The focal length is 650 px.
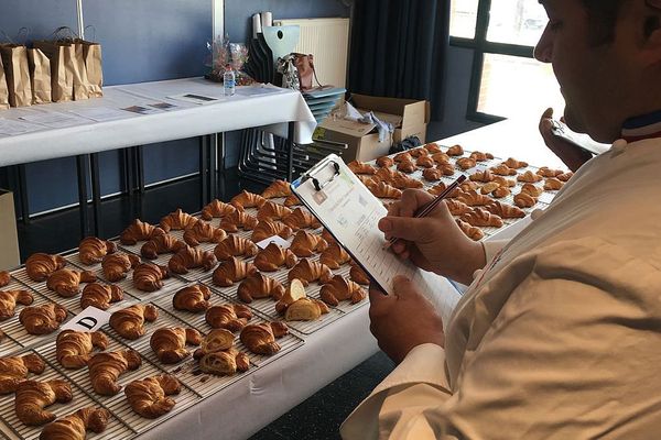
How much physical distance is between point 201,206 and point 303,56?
3.91 feet

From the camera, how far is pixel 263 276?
1.52 metres

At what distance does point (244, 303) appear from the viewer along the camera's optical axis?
146 centimetres

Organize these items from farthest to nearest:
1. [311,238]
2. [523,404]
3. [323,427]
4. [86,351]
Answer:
[323,427], [311,238], [86,351], [523,404]

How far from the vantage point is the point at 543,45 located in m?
0.69

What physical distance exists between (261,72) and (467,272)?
3.38 meters

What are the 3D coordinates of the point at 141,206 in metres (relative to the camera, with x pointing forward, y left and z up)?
(3.98, 1.15, 0.08)

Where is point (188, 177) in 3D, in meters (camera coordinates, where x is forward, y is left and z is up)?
(4.54, 0.98, 0.29)

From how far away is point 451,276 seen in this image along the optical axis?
48.4 inches

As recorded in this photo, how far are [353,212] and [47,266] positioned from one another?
0.75m

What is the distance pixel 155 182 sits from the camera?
4.34 m

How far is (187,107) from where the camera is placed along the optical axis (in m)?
3.32

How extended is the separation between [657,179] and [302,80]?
3.85m

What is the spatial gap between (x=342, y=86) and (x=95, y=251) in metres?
4.43

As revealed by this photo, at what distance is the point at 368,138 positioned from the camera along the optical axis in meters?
4.70

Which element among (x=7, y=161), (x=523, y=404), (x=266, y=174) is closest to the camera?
(x=523, y=404)

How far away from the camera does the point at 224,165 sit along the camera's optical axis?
4625 mm

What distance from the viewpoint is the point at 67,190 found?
12.6 ft

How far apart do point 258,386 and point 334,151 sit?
3.57 m

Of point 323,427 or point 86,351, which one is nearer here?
point 86,351

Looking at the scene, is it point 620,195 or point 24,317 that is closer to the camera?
point 620,195

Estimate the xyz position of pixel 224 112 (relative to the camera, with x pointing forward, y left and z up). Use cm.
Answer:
(346, 56, 57)

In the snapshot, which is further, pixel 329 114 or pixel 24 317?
pixel 329 114
